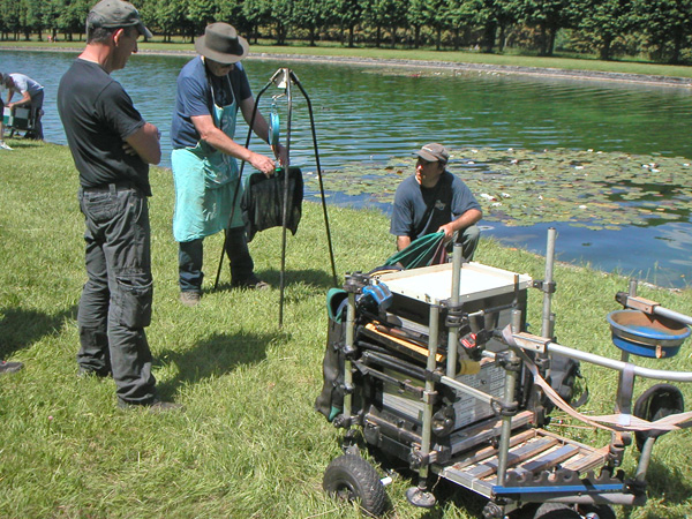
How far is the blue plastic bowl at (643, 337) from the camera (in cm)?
266.4
